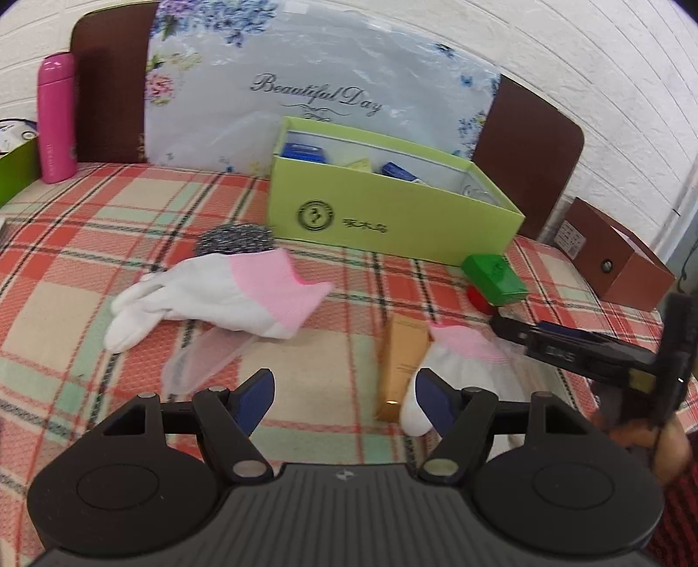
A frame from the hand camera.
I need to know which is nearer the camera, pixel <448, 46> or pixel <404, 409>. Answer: Pixel <404, 409>.
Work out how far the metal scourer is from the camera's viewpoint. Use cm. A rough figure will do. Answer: 25 cm.
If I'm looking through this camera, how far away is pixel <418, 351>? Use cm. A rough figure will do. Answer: 23 cm.
